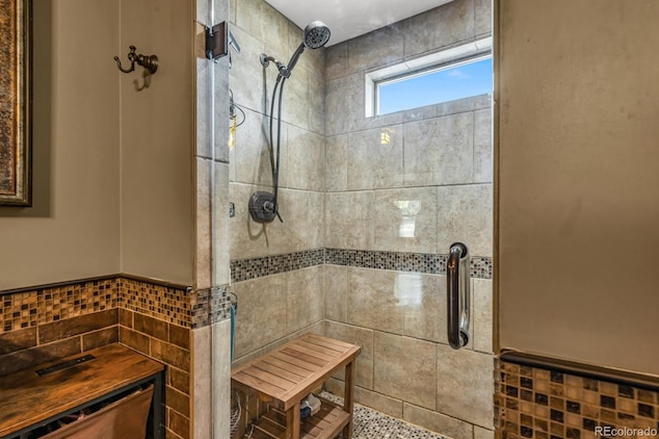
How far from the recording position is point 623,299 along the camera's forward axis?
1.75 feet

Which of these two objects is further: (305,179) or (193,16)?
(305,179)

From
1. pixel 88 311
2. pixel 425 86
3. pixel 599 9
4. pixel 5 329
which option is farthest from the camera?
pixel 425 86

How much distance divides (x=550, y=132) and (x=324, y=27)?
162 cm

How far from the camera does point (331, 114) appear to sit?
7.28ft

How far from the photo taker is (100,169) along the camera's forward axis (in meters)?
1.22

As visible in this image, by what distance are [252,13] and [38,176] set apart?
52.7 inches

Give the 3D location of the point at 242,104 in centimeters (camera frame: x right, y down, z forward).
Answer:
(-47, -63, 172)

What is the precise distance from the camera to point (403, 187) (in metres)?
1.98

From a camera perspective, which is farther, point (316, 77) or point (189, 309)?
point (316, 77)

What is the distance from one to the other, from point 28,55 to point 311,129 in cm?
142

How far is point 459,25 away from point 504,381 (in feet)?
6.16

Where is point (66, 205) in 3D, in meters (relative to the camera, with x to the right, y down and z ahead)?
(-0.94, -0.05, 1.13)

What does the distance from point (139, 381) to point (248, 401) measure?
25.4 inches

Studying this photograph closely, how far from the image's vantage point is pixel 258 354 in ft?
5.85

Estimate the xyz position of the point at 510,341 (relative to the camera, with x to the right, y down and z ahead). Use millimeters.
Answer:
(361, 243, 629)

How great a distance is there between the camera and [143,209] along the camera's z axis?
1.20 meters

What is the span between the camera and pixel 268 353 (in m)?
1.81

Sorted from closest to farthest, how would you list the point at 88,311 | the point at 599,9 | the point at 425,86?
the point at 599,9 → the point at 88,311 → the point at 425,86

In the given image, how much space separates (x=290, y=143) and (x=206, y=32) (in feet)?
3.23

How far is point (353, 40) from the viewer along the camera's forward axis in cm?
212

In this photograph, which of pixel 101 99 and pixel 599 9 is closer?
pixel 599 9

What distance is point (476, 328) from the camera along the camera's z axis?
1.68m
